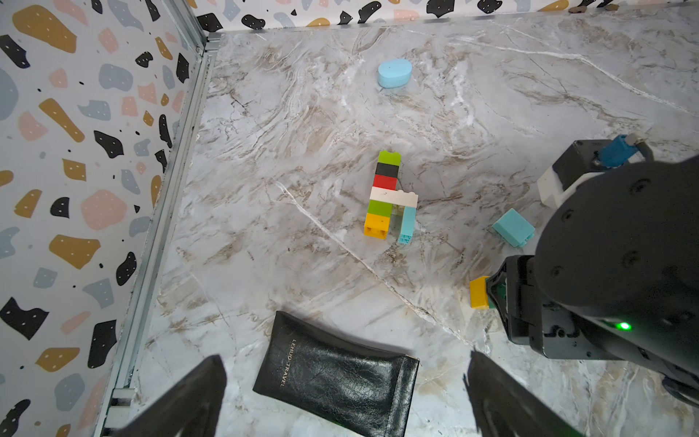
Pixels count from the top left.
How far is the lego letter located at (388, 197) from where the fingertips are? Reply in plain English.
Straight-line range from the fingertips to the lego letter located at (388, 197): 0.264 m.

Estimate how much forward motion is left before the fingertips draw level with the flat black leather pouch located at (336, 385). Use a full sentence.
Projected onto the approach axis, the distance from the fingertips to the flat black leather pouch located at (336, 385) comes to 0.109 m.

How much lateral travel brings the tool tip in line with the flat black leather pouch located at (336, 385)? Use a full sentence.
The side-to-side move that centers the gripper on the flat black leather pouch located at (336, 385) is 0.010 m left.

How far above or below the gripper's pointing line does the flat black leather pouch located at (336, 385) sit in the in-hand camera? Use a full sentence.
On the wrist cam picture, the flat black leather pouch located at (336, 385) is away from where the fingers aim, vertically, by 0.186 m down.

